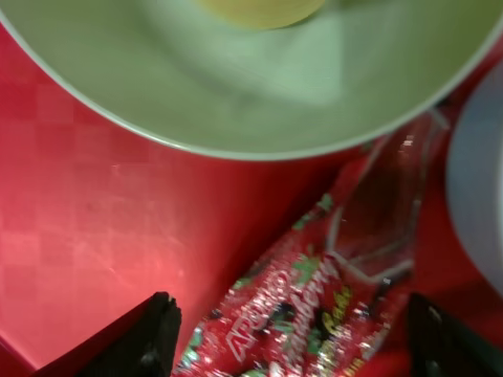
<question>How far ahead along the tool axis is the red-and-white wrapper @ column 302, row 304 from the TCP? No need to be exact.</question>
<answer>2 centimetres</answer>
